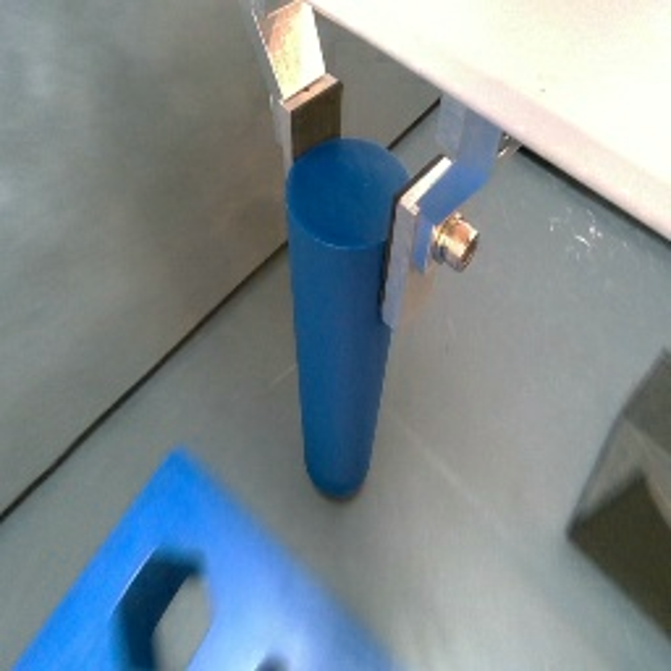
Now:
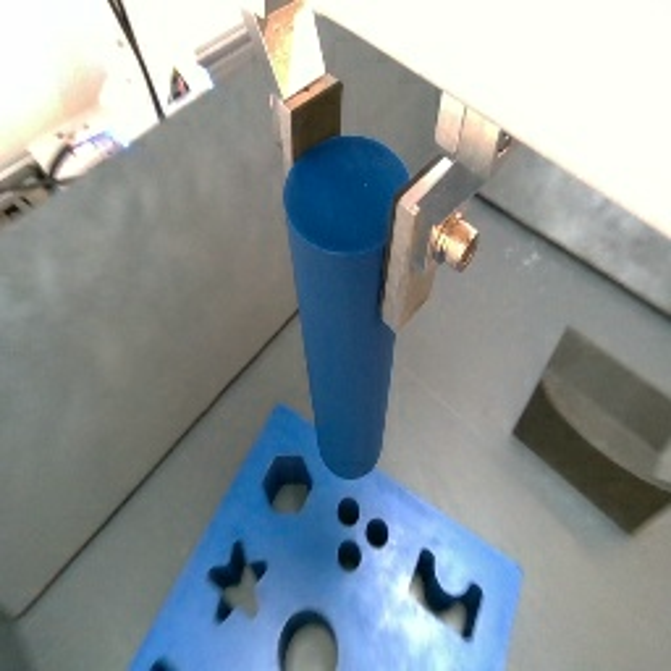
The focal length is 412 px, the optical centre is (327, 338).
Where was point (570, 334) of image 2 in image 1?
[666, 362]
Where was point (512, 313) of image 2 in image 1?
[561, 320]
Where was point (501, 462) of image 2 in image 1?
[546, 590]
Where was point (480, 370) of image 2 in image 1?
[511, 417]
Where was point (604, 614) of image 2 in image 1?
out of view
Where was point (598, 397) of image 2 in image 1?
out of view
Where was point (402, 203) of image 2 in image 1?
moved
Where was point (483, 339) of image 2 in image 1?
[515, 363]
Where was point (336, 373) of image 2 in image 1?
moved
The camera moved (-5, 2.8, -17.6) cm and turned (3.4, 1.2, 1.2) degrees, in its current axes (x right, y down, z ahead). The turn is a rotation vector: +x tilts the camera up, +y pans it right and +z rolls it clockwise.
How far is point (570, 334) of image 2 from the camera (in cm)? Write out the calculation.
In image 1: (666, 362)
Lens distortion: small, but non-square pixels can throw off triangulation
Estimated depth ≈ 43.5 cm
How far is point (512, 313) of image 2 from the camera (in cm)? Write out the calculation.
In image 1: (561, 320)
Lens distortion: small
With the camera's turn undone = (561, 320) rotated by (-3.4, -1.2, -1.2) degrees = (549, 340)
Shift in x = 549 - 512 = 37 px
Pixels from centre = 549 - 327 = 222 px
Depth = (focal length × move right - pixels from centre × move ahead) / shift = (412 × (-5) - 222 × (-17.6)) / 37 = (-2060 - (-3907.2)) / 37 = 1847.2 / 37 = 49.9 cm
